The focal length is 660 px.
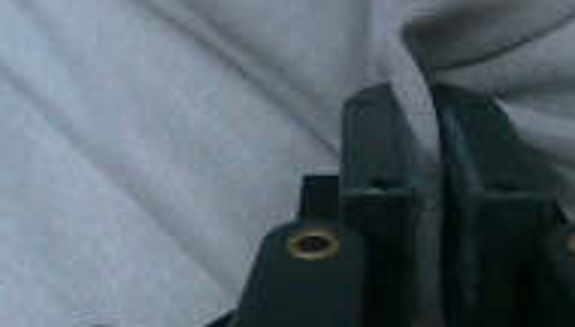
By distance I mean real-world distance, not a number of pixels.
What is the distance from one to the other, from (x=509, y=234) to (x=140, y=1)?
0.076 metres

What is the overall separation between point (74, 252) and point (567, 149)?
0.240ft

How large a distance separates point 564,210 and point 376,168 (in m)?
0.031

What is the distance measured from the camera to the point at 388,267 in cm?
7.5

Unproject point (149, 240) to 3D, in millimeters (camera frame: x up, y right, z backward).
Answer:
(-11, -20, -101)

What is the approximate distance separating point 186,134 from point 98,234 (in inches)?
0.77

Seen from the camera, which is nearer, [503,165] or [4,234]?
[503,165]

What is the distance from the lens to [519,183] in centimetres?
7.2

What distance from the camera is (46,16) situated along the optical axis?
0.386 ft

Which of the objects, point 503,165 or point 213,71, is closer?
point 503,165

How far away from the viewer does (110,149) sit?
0.106m

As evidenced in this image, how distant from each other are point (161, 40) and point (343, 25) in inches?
1.22

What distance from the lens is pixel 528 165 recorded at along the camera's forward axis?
0.075m

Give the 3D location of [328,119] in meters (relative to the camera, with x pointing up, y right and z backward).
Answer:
(0.007, 0.007, -0.100)

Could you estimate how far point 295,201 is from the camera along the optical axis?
0.318ft

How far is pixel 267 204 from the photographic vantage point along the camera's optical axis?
0.321 feet

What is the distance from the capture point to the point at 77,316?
98 millimetres

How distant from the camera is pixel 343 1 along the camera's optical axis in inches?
4.07

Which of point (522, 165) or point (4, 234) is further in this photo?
point (4, 234)

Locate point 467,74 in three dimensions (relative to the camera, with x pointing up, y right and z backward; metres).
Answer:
(0.013, 0.027, -0.096)

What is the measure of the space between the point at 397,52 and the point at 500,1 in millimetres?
17
